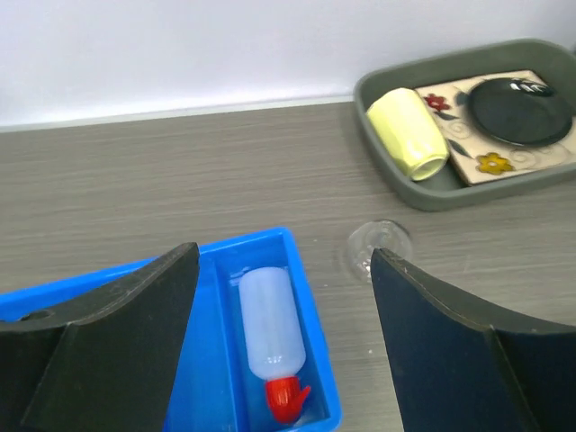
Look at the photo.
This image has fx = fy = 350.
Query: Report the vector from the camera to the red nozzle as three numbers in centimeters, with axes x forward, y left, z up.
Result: (32.8, 0.4, -16.9)
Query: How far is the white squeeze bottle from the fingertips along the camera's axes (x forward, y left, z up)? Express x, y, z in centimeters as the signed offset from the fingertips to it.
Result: (19.5, 1.1, -11.0)
